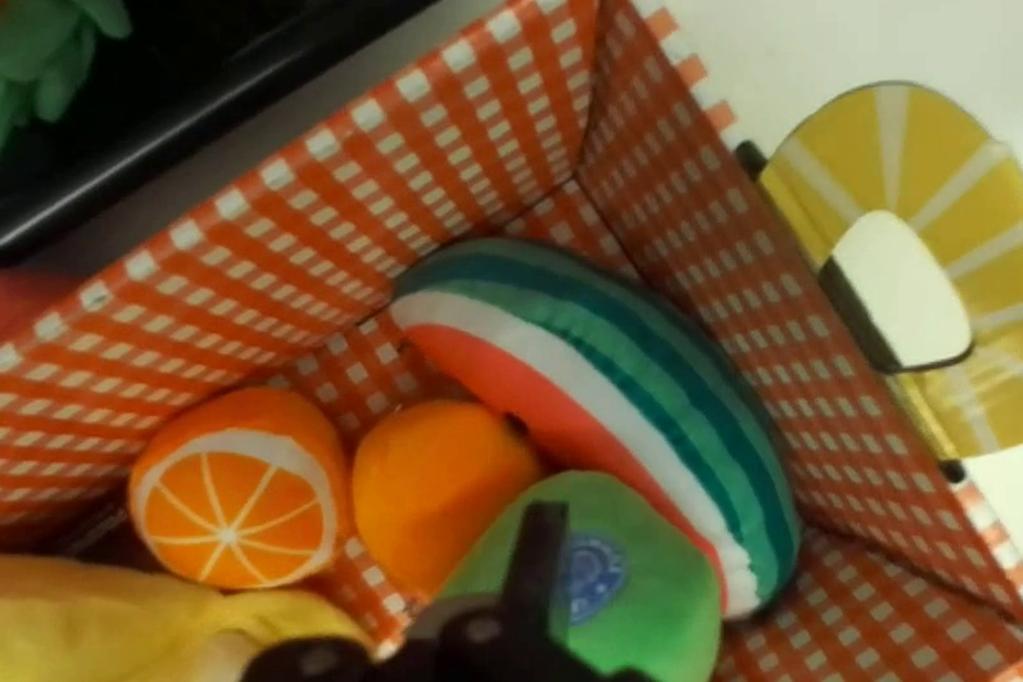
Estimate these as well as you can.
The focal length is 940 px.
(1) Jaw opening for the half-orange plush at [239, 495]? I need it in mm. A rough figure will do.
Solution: Around 54 mm.
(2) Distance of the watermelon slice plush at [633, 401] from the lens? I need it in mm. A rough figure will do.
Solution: Around 218 mm.
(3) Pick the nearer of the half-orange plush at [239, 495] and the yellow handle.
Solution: The yellow handle.
